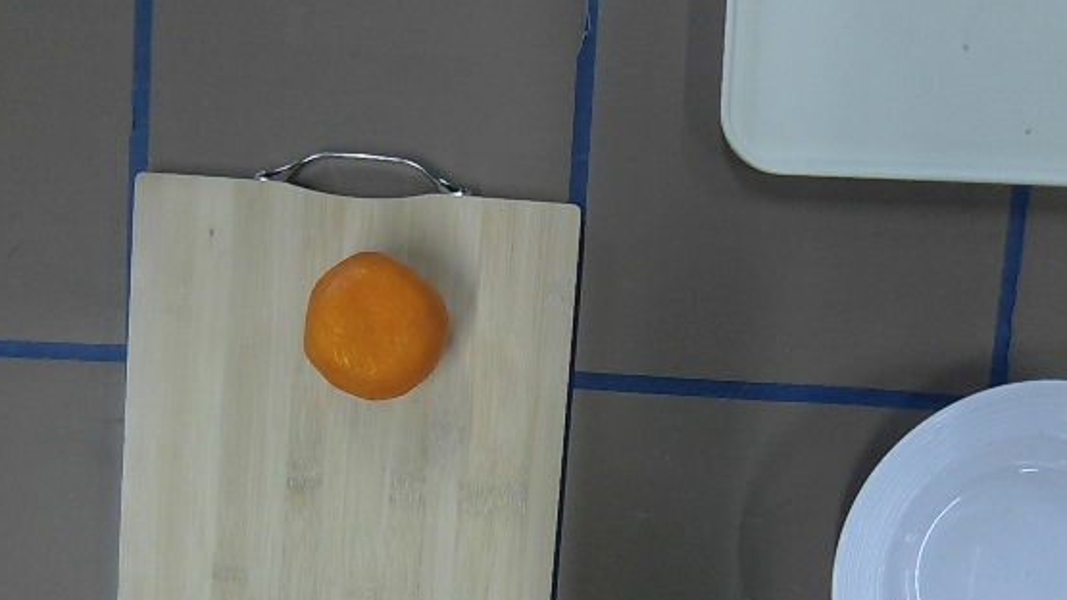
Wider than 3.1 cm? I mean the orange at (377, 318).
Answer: yep
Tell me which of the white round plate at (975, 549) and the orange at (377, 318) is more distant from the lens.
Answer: white round plate
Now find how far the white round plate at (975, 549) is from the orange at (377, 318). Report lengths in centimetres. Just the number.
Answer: 35.5
